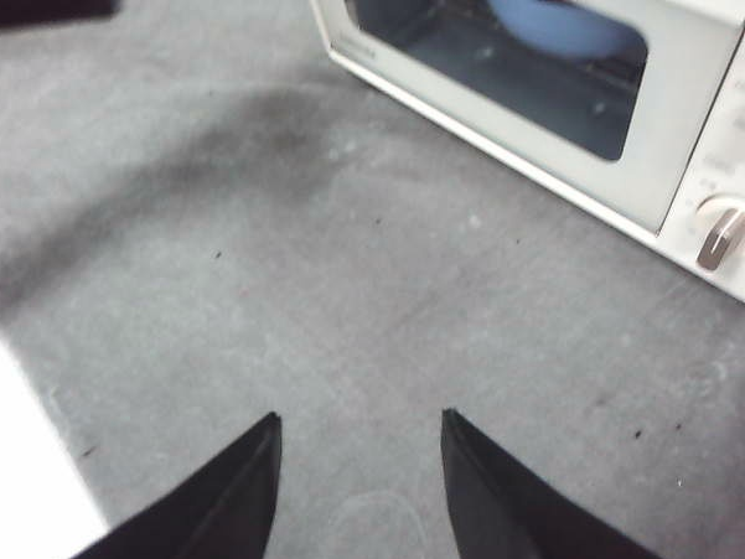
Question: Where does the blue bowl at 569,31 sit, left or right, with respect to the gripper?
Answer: right

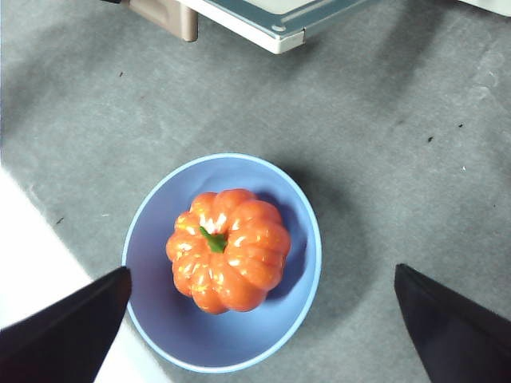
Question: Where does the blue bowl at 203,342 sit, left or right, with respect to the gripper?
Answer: left

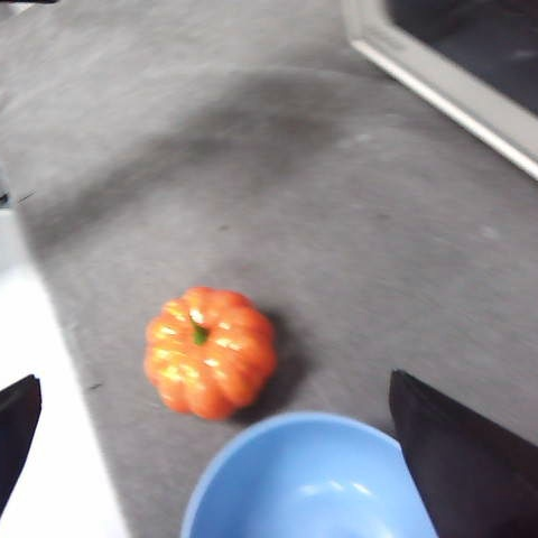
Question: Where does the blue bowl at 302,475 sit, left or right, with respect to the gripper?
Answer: right

